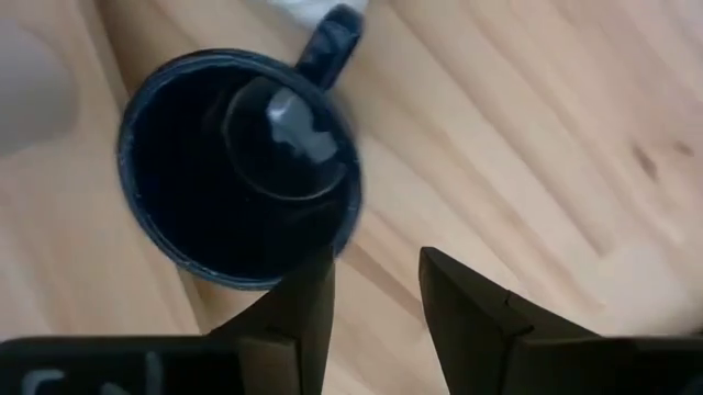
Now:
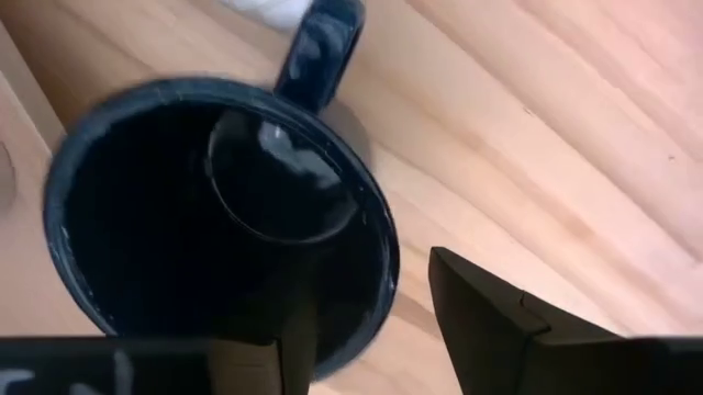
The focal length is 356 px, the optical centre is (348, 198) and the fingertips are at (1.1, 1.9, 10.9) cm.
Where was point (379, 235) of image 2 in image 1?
[350, 193]
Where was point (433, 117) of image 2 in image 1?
[411, 115]
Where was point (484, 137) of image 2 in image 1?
[448, 136]
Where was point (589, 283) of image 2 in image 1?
[517, 265]
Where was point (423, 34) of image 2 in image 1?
[411, 49]
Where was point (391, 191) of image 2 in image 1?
[370, 170]
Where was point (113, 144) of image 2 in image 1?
[172, 94]
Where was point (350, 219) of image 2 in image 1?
[334, 187]
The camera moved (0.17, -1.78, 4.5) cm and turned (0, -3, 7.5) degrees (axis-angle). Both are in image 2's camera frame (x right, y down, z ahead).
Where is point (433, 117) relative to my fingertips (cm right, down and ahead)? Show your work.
Same point in image 1: (411, 115)
Lens distortion: small, but the shift is too small to rely on once the turn is undone
Depth ≈ 16.9 cm
Right of the camera = (x - centre x) * depth / focal length = (433 - 348) * 16.9 / 356 = 4.0 cm
Down from the camera = (y - centre y) * depth / focal length = (117 - 198) * 16.9 / 356 = -3.8 cm
From the fingertips = (right, down, depth) - fingertips = (4.0, -3.8, 16.9) - (1.1, 1.9, 10.9) = (2.9, -5.7, 6.0) cm
Between the fingers? no
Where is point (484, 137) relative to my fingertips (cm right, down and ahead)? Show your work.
Same point in image 1: (448, 136)
Lens distortion: small
With the camera's turn undone = (448, 136) rotated by (0, 3, -7.5) degrees = (459, 121)
Shift in x = 459 - 484 = -25 px
Pixels from centre = 459 - 348 = 111 px
Depth = (focal length * move right - pixels from centre * move ahead) / shift = (356 * 0.17 - 111 * 4.5) / (-25) = (60.52 - 499.5) / (-25) = -438.98 / (-25) = 17.6 cm
Right of the camera = (x - centre x) * depth / focal length = (484 - 348) * 17.6 / 356 = 6.7 cm
Down from the camera = (y - centre y) * depth / focal length = (137 - 198) * 17.6 / 356 = -3.0 cm
From the fingertips = (right, down, depth) - fingertips = (6.7, -3.0, 17.6) - (1.1, 1.9, 10.9) = (5.6, -4.9, 6.7) cm
Between the fingers? no
